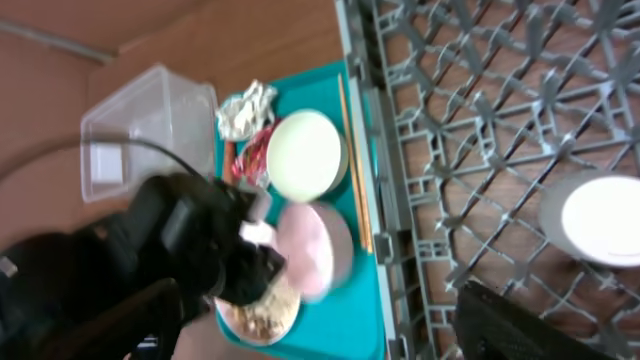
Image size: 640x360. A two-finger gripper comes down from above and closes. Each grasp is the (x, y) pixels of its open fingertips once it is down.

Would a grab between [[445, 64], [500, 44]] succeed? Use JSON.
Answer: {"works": true}

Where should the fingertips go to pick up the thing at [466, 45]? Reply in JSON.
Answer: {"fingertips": [[459, 34], [485, 77]]}

